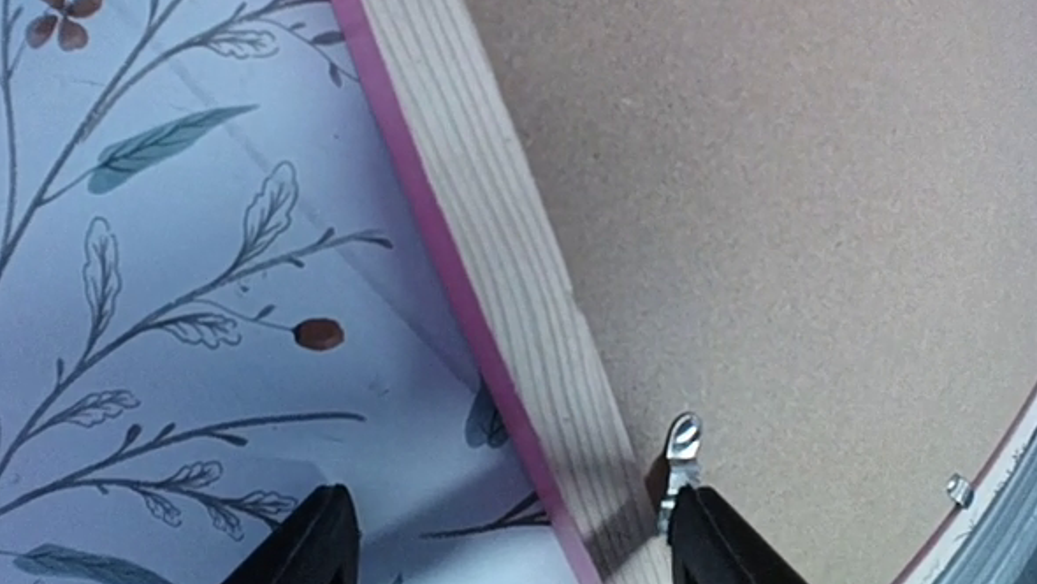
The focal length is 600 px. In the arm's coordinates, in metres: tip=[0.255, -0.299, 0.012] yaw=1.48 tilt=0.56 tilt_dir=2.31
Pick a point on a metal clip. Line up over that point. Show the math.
Metal clip: pixel (682, 444)
Going straight down, the gripper lands at: (487, 486)
Error right in the picture ≈ 0.041 m
Error up in the picture ≈ 0.003 m
Picture right, in the arm's axes = (cos(yaw), sin(yaw)) = (cos(1.48), sin(1.48)) = (0.091, 0.996)
Picture up, in the arm's axes = (-sin(yaw), cos(yaw)) = (-0.996, 0.091)
Move = error right × picture right + error up × picture up = 0.041 × (0.091, 0.996) + 0.003 × (-0.996, 0.091) = (0.001, 0.041) m
Goal = tip + move = (0.255, -0.299) + (0.001, 0.041) = (0.256, -0.258) m
Distance to move = √(0.001² + 0.041²) = 0.041 m
Lined up already (within 0.02 m)? 0.041 ≥ 0.02, so no
